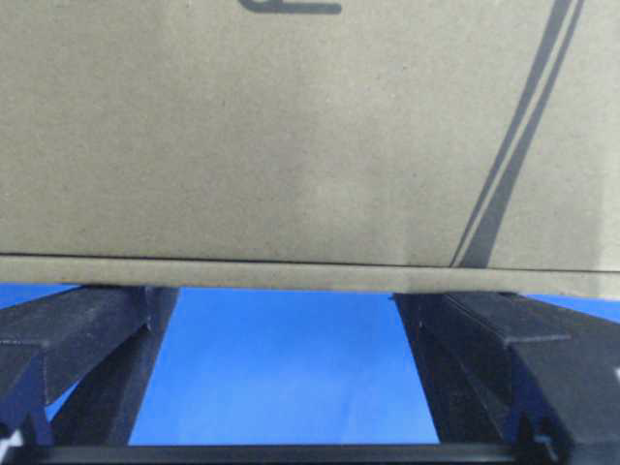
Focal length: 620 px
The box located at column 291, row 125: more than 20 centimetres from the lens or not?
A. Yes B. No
B
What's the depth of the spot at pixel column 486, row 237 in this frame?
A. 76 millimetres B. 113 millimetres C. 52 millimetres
B
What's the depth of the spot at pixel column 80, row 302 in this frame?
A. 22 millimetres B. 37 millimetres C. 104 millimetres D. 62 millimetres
C
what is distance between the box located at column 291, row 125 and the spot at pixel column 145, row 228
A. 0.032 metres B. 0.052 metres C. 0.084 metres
A
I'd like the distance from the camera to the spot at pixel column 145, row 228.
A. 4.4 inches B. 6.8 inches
A
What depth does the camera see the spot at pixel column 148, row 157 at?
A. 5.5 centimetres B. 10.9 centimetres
B
